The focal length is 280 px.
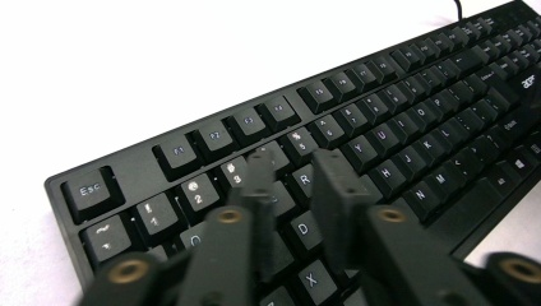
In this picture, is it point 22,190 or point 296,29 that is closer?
point 22,190

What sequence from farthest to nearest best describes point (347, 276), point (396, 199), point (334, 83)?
point (334, 83), point (396, 199), point (347, 276)

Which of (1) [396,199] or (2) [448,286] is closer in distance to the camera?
(2) [448,286]

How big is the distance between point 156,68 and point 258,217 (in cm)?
14.0

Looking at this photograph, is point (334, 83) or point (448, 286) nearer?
point (448, 286)

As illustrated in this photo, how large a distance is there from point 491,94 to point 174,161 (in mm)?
220

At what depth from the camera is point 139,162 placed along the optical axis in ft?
0.404

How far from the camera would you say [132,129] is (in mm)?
151

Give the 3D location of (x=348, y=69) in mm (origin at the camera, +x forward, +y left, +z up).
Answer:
(178, -50, 54)

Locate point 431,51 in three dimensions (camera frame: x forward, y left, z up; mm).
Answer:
(203, -119, 75)

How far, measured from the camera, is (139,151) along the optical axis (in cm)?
12.5

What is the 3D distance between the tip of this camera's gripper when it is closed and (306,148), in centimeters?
3.1

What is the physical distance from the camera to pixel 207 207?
0.387 ft

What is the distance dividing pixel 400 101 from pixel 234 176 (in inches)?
4.56

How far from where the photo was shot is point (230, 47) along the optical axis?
195mm

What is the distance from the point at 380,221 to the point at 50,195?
0.123 meters

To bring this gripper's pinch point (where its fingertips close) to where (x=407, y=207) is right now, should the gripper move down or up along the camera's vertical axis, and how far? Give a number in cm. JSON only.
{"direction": "down", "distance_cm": 2.0}

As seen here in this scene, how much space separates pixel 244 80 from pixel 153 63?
0.058 metres

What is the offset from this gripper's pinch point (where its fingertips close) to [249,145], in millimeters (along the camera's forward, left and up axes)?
(26, 20, 11)

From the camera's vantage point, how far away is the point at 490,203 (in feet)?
0.504

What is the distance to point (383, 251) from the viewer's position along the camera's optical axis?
0.198 feet

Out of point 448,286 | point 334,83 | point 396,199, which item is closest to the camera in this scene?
point 448,286

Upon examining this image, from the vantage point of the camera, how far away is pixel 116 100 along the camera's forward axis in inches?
6.19

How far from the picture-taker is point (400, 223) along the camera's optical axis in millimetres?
66

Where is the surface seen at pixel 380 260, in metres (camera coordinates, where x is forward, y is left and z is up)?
(0.062, -0.025, -0.024)

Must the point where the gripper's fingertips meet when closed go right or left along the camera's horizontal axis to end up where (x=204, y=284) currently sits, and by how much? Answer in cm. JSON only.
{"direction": "left", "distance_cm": 2.1}

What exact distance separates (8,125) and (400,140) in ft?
0.682
